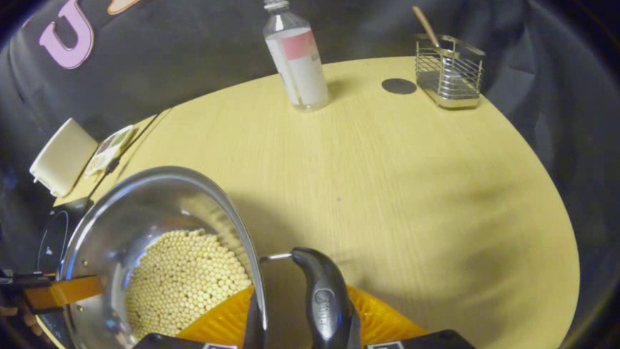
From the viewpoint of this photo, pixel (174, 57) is 14.8 in away.
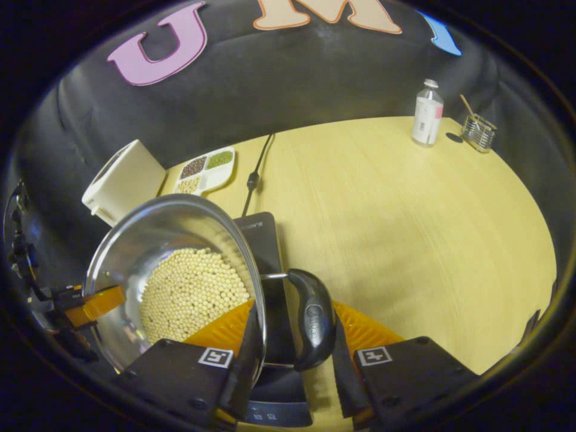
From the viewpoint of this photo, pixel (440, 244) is 8.7 in away.
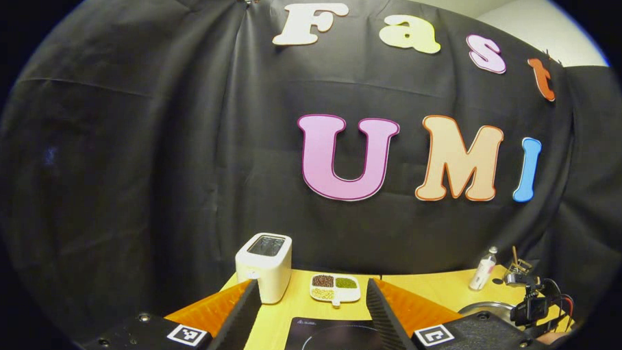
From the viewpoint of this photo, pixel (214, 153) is 28.2 in away.
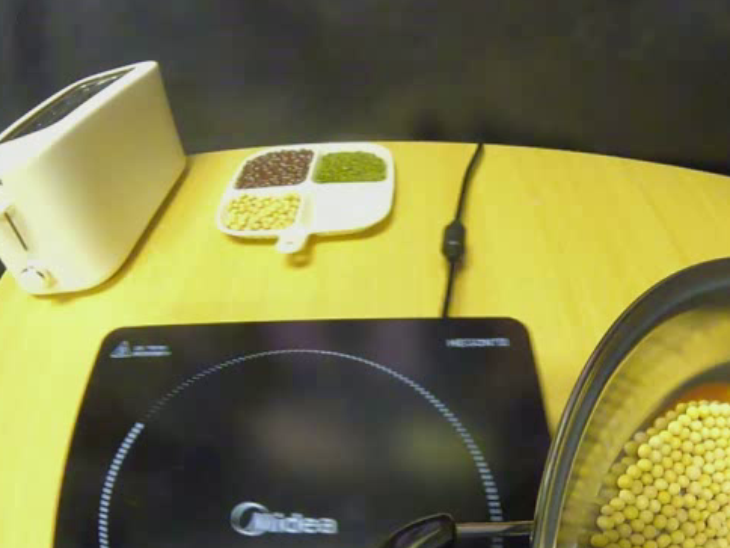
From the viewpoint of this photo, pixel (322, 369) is 10.1 in away.
